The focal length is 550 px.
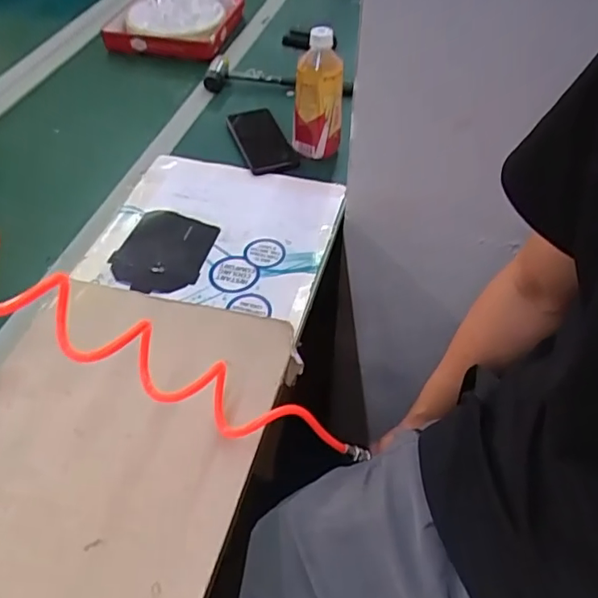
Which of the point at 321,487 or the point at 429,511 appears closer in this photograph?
the point at 429,511

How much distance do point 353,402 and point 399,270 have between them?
0.889 feet

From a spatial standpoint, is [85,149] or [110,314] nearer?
[110,314]

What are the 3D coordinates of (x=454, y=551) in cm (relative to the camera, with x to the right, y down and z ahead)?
(12.3, 20.0, 43.8)

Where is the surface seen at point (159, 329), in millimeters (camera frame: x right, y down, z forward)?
(-160, 35, 631)

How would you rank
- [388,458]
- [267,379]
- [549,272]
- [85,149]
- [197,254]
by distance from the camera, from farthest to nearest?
[85,149] > [197,254] > [267,379] > [388,458] > [549,272]

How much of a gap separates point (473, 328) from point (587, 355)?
0.23 metres

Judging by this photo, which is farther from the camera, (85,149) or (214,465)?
(85,149)

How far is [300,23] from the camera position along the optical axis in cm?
111.3

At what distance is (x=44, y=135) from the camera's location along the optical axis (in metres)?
0.99

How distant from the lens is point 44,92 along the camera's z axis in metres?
0.97

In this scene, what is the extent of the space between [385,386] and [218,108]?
57.2 centimetres

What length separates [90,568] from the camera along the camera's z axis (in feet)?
1.58

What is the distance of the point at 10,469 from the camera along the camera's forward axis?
21.29 inches

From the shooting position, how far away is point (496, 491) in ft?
1.34

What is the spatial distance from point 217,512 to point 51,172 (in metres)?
0.78

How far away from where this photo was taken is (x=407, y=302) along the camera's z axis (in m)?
0.91

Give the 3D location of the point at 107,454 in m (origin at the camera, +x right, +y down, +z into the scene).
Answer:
(-0.192, 0.155, 0.554)

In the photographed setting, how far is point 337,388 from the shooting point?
3.168 feet

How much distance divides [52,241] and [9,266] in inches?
4.11

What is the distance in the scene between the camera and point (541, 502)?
0.36m

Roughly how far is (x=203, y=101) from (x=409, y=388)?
25.06 inches

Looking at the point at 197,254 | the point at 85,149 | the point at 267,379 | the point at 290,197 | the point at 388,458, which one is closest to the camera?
the point at 388,458
